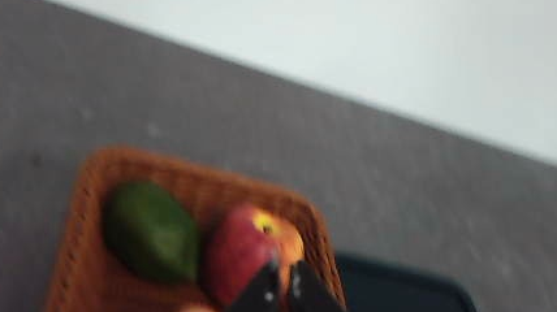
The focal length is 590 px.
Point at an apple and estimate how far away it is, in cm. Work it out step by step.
Pixel: (251, 237)
Opposite edges: (225, 304), (274, 214)
Size in pixels = sqrt((274 - 225)^2 + (304 - 214)^2) = 102 px
Actual size ≈ 7.4 cm
Distance from the camera = focal length * actual size / size in pixels = 590 * 7.4 / 102 = 42.8 cm
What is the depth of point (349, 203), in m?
0.634
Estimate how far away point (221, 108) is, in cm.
66.8
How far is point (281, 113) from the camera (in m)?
0.715
